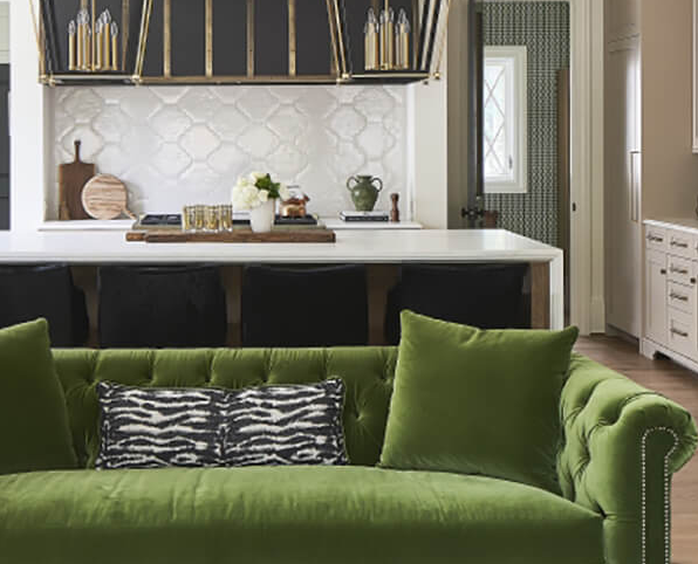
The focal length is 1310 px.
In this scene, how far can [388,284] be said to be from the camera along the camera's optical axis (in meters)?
5.18

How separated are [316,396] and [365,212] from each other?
413 centimetres

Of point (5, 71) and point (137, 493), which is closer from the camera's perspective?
point (137, 493)

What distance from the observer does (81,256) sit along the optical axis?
16.4 feet

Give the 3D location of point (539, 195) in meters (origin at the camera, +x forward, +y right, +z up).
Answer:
(9.06, 1.29, 0.59)

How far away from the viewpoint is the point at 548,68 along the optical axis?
894 centimetres

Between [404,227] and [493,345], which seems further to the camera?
[404,227]

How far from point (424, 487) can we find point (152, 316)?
2104 mm

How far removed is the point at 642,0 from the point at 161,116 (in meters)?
2.94

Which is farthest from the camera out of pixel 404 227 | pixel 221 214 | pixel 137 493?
pixel 404 227

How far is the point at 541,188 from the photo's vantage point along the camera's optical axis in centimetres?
906

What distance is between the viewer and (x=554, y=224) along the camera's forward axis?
909cm

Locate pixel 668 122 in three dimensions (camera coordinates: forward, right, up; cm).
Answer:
(790, 187, 95)

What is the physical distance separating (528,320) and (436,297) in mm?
377

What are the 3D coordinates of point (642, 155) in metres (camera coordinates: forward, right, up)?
(7.92, 1.73, 0.76)

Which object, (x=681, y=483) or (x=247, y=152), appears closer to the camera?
(x=681, y=483)

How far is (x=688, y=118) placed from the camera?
7903mm

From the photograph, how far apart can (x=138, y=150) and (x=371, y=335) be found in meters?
3.13

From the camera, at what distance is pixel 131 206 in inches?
310

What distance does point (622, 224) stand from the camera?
840 cm

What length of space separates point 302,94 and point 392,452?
4.64 meters

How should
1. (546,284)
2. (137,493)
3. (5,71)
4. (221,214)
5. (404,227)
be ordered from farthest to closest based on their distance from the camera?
(5,71)
(404,227)
(221,214)
(546,284)
(137,493)

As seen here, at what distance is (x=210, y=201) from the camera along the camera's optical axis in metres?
7.92
